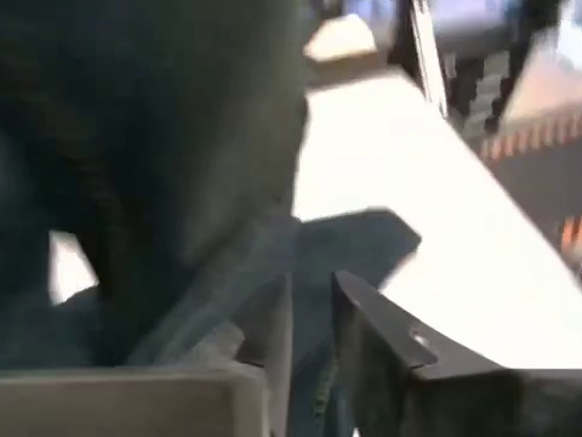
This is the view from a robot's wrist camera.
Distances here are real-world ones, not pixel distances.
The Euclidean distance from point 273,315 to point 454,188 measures 0.493 m.
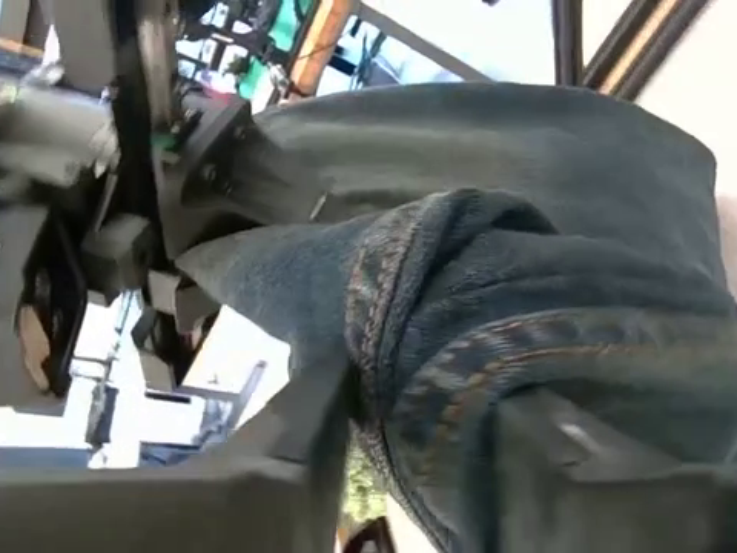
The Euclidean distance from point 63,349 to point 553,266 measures 0.138 m.
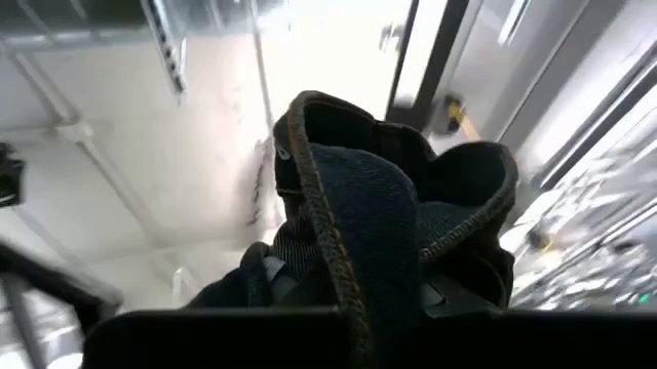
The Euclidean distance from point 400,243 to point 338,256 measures 0.016 m.
